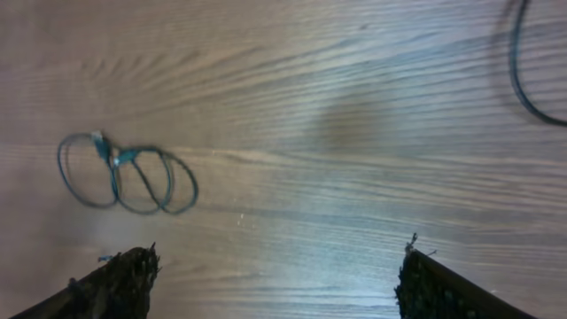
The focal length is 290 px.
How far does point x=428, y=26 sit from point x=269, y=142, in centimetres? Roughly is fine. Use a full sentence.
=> The actual distance between point x=269, y=142 and point x=428, y=26 is close to 20 centimetres.
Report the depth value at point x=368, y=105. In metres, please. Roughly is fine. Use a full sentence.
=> Point x=368, y=105 has a depth from the camera of 0.30 metres.
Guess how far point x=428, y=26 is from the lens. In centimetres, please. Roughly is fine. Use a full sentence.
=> Looking through the camera, point x=428, y=26 is about 27 centimetres away.
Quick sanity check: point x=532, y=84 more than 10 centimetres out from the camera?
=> Yep
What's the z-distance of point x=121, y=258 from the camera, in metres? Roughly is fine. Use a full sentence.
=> The depth of point x=121, y=258 is 0.08 metres.
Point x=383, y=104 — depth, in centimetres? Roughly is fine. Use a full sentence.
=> The camera is separated from point x=383, y=104 by 30 centimetres.
